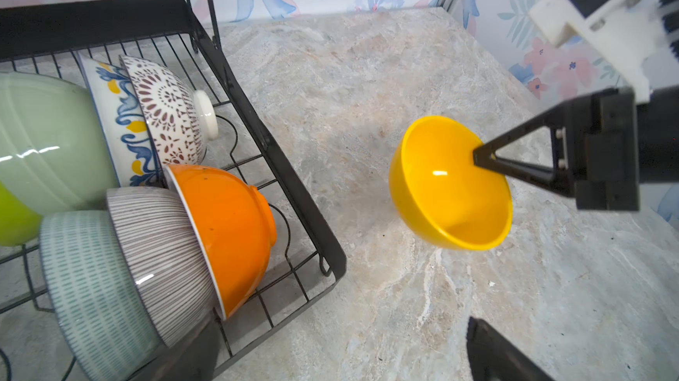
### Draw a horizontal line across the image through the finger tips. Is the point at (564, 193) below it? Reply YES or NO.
NO.

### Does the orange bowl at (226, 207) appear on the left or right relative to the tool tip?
The answer is left.

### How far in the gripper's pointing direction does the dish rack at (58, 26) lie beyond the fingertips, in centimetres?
About 28.1 centimetres, forward only.

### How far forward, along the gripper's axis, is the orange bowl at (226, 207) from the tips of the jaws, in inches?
3.2 inches or so.

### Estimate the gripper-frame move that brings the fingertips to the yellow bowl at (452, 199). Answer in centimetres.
It's 10.2 centimetres right, 3.8 centimetres down and 15.1 centimetres forward.

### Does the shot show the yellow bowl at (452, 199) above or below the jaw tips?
The yellow bowl at (452, 199) appears above the jaw tips in the shot.

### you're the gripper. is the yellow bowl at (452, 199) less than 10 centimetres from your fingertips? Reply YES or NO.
NO

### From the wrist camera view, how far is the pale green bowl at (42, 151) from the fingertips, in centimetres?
22.0 centimetres, roughly.

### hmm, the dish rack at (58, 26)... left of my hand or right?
Should be left.

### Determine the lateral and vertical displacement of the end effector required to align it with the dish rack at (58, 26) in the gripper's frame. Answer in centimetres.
Aligning the claw with the dish rack at (58, 26) in the gripper's frame takes 32.8 centimetres left and 10.3 centimetres up.

